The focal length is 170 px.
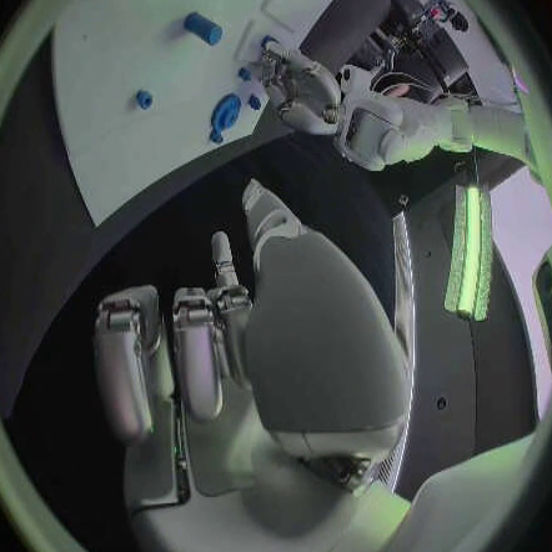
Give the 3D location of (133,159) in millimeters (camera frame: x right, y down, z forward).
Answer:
(-179, -118, 145)

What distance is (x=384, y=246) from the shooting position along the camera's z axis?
174.4 centimetres

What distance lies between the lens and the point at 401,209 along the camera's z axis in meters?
2.294

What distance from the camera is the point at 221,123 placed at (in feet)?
0.767

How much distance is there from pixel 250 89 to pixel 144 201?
0.255 m

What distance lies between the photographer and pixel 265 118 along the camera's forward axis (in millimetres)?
381

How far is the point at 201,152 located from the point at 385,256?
6.474 feet

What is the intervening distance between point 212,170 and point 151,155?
230 millimetres

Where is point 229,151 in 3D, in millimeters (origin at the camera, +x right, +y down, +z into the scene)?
(-118, -257, 379)

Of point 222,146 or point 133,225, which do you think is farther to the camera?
point 222,146

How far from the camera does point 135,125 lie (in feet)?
0.375

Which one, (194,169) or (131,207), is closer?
(131,207)

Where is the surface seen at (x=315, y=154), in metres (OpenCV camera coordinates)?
(0.362, -0.872, 1.346)

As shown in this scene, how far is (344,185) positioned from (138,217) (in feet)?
5.542

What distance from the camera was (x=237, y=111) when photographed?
24.1 centimetres

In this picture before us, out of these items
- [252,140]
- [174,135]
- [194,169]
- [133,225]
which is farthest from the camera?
[252,140]

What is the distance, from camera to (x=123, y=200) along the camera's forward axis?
0.567 ft

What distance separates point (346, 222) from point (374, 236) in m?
0.562

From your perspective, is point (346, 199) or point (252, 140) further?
point (346, 199)

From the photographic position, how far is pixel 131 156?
0.140 meters

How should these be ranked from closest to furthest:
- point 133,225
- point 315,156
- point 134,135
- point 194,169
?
point 134,135 < point 133,225 < point 194,169 < point 315,156

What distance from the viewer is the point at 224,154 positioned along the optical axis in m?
0.368

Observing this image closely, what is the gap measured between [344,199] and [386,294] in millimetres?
837
